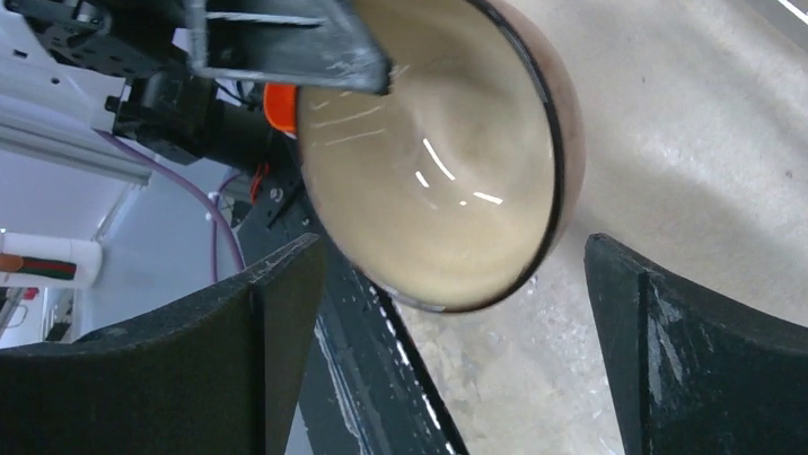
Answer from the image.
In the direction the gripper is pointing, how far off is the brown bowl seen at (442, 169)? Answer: Looks like 0.054 m.
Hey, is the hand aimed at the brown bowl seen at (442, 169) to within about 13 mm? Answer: No
